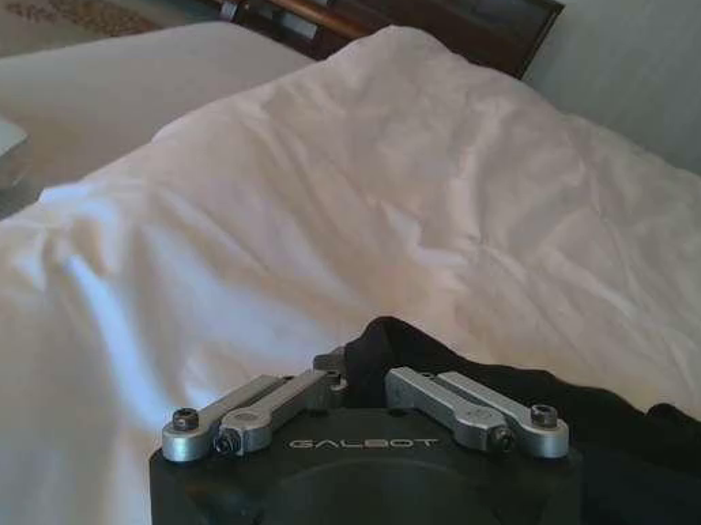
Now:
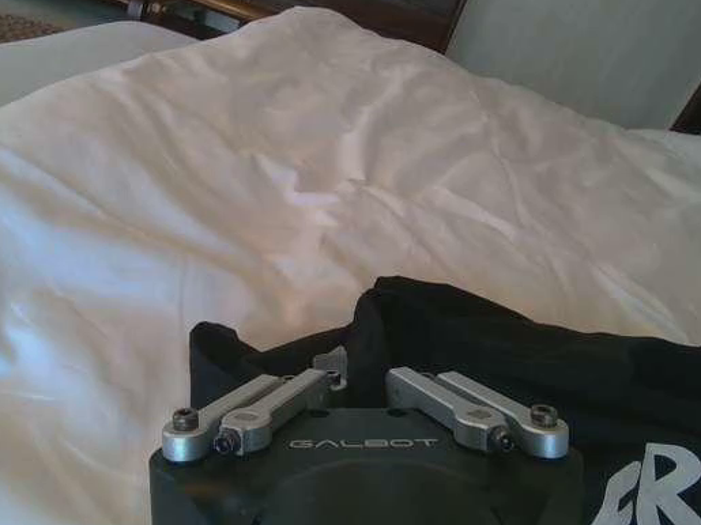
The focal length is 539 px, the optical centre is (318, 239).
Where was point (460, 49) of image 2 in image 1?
[537, 76]
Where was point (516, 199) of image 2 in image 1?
[625, 268]
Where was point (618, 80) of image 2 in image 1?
[700, 124]
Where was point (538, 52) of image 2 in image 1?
[618, 86]
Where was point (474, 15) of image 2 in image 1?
[555, 42]
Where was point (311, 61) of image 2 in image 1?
[413, 92]
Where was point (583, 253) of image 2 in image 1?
[696, 337]
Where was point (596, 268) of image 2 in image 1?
out of view
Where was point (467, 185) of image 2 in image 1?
[577, 249]
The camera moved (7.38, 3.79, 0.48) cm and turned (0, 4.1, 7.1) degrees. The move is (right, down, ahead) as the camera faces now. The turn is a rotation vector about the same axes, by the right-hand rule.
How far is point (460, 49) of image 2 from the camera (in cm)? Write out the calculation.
In image 1: (537, 76)
Lens distortion: small
Corrected for the turn = (537, 76) rotated by (0, -4.1, -7.1) degrees = (472, 57)
Disparity in x = 472 - 460 = 12 px
Pixels from centre = 472 - 318 = 154 px
Depth = (focal length * move right - pixels from centre * move ahead) / disparity = (539 * 7.38 - 154 * 0.48) / 12 = (3977.82 - 73.92) / 12 = 3903.9 / 12 = 325.3 cm
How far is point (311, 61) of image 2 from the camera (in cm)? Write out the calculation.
In image 1: (413, 92)
Lens distortion: small
Corrected for the turn = (413, 92) rotated by (0, -4.1, -7.1) degrees = (355, 85)
Disparity in x = 355 - 311 = 44 px
Pixels from centre = 355 - 318 = 37 px
Depth = (focal length * move right - pixels from centre * move ahead) / disparity = (539 * 7.38 - 37 * 0.48) / 44 = (3977.82 - 17.76) / 44 = 3960.06 / 44 = 90.0 cm
